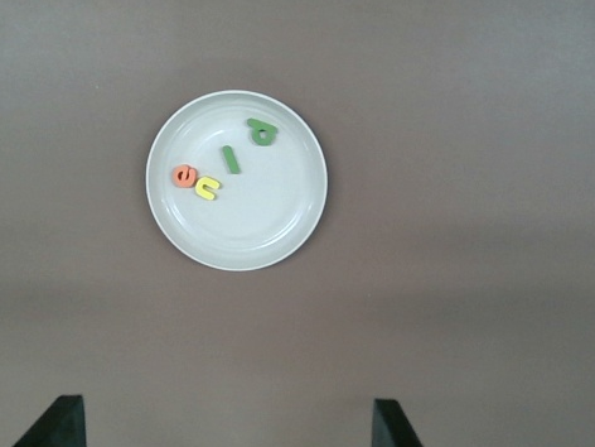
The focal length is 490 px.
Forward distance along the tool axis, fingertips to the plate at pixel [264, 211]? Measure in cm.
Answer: approximately 40.4 centimetres
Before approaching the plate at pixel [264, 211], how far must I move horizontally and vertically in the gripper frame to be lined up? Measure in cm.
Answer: right by 1.3 centimetres / up by 3.7 centimetres
